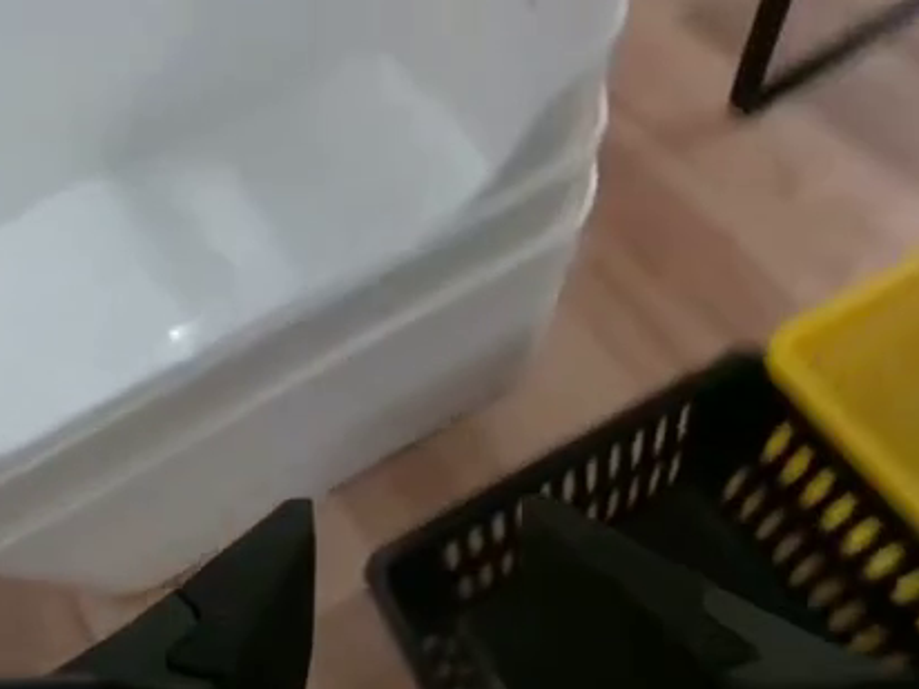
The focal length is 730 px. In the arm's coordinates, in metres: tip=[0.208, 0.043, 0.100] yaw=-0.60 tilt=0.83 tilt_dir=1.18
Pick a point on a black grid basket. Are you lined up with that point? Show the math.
Black grid basket: pixel (445, 585)
Where the gripper would land if it went straight down: (488, 641)
Offset right in the picture: about -0.009 m
Offset up in the picture: about 0.011 m
Picture right, in the arm's axes = (cos(yaw), sin(yaw)) = (cos(-0.60), sin(-0.60)) = (0.825, -0.565)
Picture up, in the arm's axes = (-sin(yaw), cos(yaw)) = (0.565, 0.825)
Move = offset right * picture right + offset up * picture up = -0.009 * (0.825, -0.565) + 0.011 * (0.565, 0.825) = (-0.001, 0.014) m
Goal = tip + move = (0.208, 0.043) + (-0.001, 0.014) = (0.207, 0.057) m
Length of the move = sqrt((-0.001)^2 + 0.014^2) = 0.014 m
Lined up (within 0.02 m)? 0.014 < 0.02, so yes
